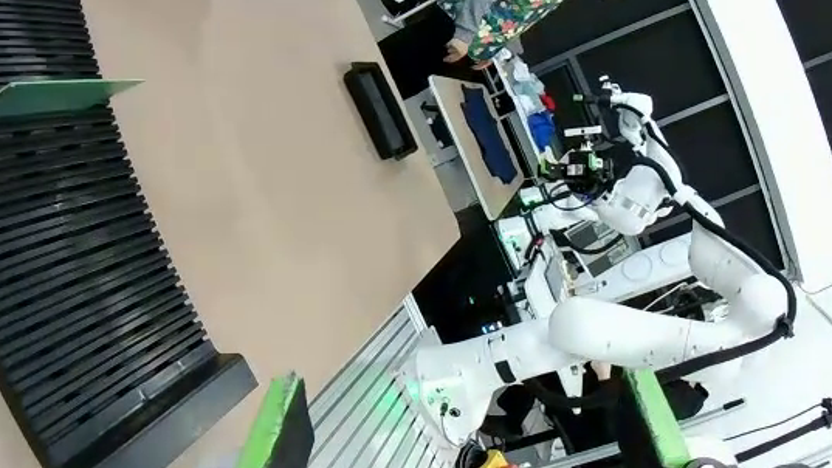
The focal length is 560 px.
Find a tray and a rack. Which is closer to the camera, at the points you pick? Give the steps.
Tray: pixel (378, 110), depth: about 99.9 cm
Rack: pixel (64, 251), depth: about 29.7 cm
Compare the depths: 29.7 < 99.9
Closer: rack
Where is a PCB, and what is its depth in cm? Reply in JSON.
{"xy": [51, 98], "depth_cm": 29.0}
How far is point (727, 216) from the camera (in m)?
4.755
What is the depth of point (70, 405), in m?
0.261
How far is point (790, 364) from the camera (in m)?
3.651
